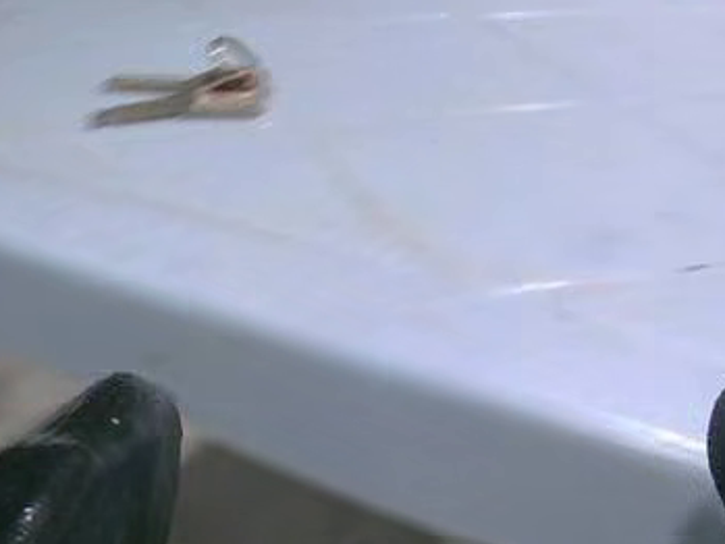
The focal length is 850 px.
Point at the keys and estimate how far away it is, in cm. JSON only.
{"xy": [185, 88], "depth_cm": 27.9}
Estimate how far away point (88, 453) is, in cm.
7.6
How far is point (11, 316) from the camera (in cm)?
21.4
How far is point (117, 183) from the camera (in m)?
0.23
